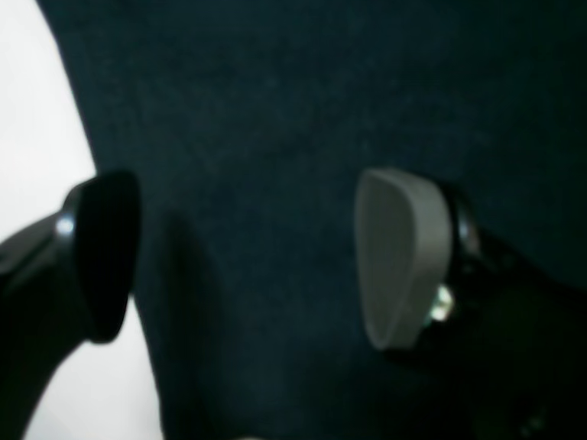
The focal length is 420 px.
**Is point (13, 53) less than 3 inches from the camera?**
No.

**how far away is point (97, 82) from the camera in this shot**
5.1 inches.

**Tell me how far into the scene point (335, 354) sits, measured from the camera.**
5.5 inches.

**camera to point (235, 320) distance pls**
5.6 inches.

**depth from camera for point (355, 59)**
4.8 inches.

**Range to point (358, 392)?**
5.6 inches.

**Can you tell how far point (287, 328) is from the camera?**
5.5 inches.

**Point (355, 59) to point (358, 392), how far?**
4.2 inches.

